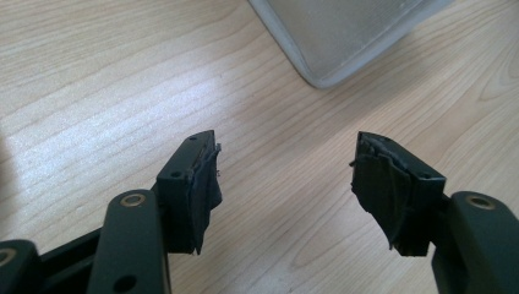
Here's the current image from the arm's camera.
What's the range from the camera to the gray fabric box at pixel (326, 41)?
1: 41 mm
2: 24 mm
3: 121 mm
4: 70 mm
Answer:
3
